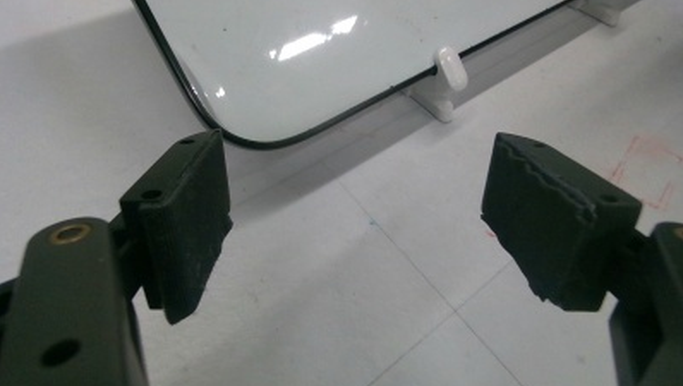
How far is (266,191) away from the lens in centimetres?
17.4

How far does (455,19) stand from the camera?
18.7 centimetres

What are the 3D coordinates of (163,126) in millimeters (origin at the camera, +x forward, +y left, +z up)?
(194, 94, 35)

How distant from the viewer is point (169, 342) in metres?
0.134

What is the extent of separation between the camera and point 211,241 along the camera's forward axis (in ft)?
0.303

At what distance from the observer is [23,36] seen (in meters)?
0.230

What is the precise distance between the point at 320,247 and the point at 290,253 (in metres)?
0.013

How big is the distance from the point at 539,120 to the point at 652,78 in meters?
0.096

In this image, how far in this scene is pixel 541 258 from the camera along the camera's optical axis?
0.086 metres

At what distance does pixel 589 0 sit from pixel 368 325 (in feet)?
0.913

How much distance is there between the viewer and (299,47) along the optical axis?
0.503ft

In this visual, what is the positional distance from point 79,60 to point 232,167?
0.428ft

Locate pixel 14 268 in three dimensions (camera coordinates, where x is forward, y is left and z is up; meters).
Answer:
(0.147, 0.132, -0.030)

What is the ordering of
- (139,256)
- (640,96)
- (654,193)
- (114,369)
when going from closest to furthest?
1. (114,369)
2. (139,256)
3. (654,193)
4. (640,96)

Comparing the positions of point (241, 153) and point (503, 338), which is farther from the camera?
point (241, 153)

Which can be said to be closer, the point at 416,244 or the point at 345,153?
the point at 416,244

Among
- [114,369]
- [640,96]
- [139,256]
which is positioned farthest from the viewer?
[640,96]

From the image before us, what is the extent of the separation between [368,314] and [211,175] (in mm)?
84

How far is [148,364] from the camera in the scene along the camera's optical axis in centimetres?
13.0

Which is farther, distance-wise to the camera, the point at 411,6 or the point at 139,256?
the point at 411,6

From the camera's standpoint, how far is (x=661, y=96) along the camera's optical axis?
0.227 metres

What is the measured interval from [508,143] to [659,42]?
0.255m

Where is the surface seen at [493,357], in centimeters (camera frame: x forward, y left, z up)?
(13.8, -5.6, -6.1)
